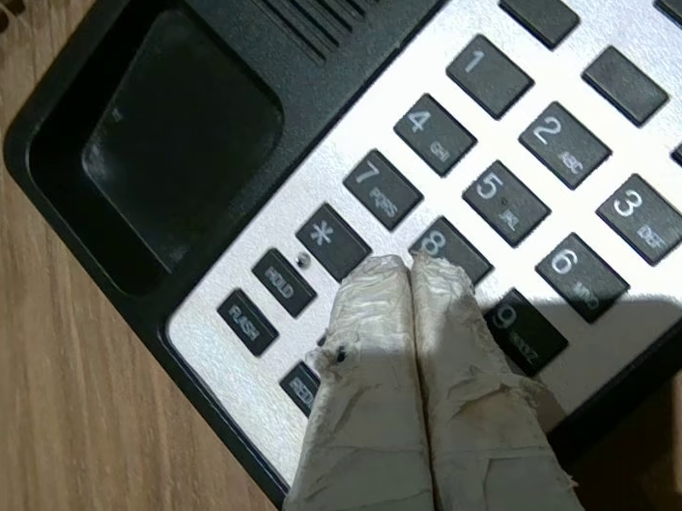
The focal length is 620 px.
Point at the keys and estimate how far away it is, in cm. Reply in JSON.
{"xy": [507, 199], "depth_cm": 12.1}
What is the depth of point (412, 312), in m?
0.10
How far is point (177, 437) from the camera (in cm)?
17.7
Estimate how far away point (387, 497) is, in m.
0.07
